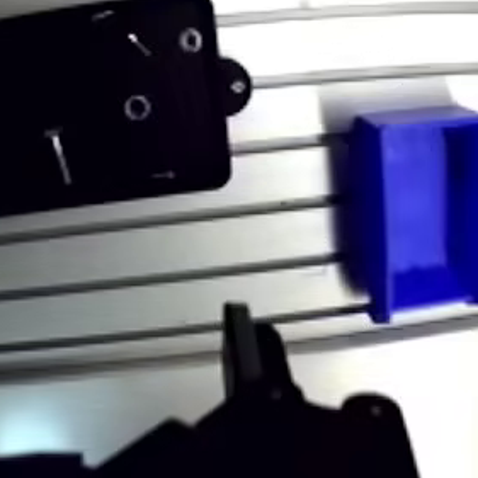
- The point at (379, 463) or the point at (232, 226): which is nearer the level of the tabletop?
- the point at (232, 226)
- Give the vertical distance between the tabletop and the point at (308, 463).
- about 0.392 m
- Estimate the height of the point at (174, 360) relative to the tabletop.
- about 0.000 m
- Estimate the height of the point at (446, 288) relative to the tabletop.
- about 0.025 m
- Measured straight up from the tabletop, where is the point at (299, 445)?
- about 0.391 m
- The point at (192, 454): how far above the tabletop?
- about 0.409 m
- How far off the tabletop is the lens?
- about 0.492 m
